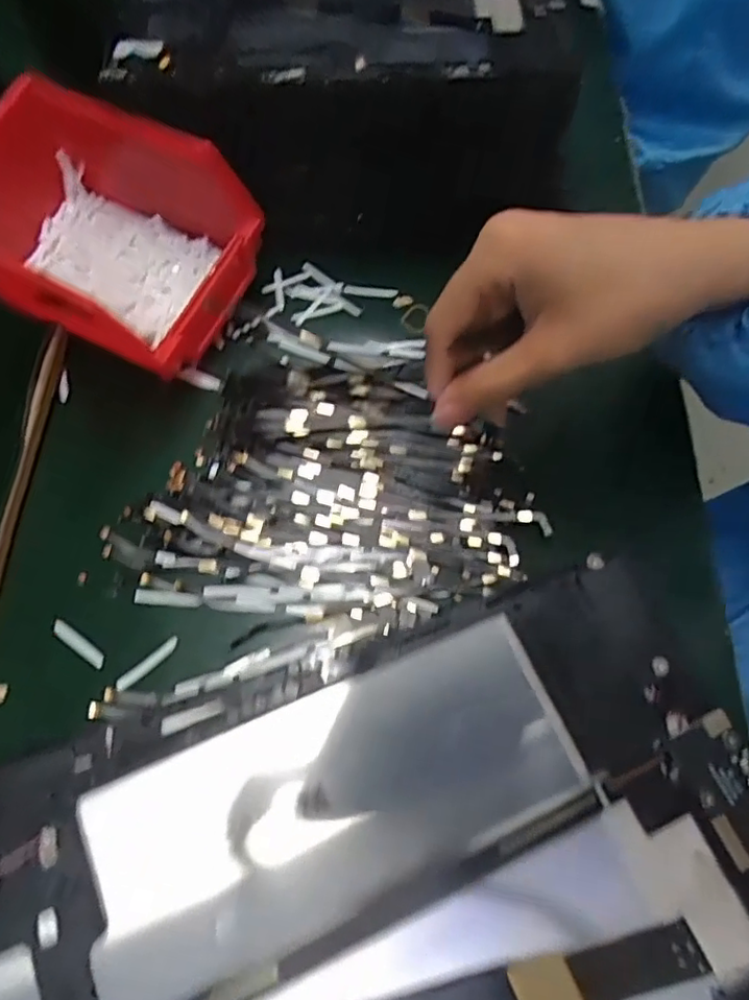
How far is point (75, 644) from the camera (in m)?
0.292
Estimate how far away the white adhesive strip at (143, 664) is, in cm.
29.0
